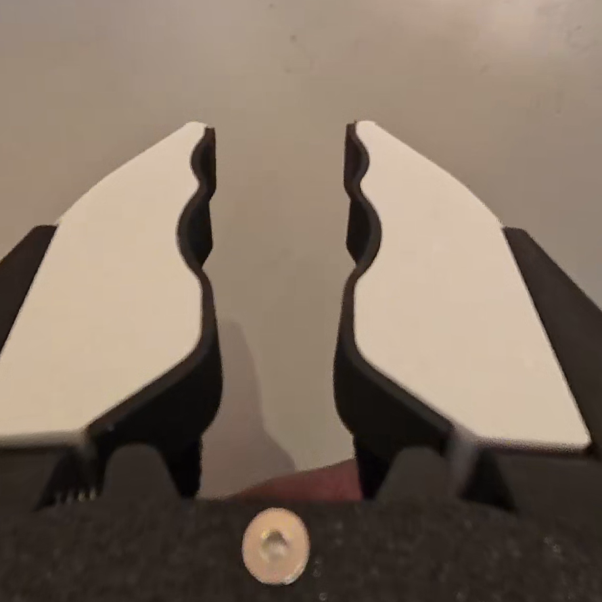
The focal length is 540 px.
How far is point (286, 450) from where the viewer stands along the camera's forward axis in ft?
0.618

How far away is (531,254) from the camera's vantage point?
0.295 feet

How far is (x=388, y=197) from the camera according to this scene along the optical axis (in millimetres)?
99

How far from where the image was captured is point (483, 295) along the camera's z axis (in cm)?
8.3

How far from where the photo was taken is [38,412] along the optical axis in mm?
68

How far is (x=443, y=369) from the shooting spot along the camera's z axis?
74 mm

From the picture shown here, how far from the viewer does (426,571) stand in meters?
0.055

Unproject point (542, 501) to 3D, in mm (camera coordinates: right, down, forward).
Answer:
(25, 19, 64)

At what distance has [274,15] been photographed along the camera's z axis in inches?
11.29

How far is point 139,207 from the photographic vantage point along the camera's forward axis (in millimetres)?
95
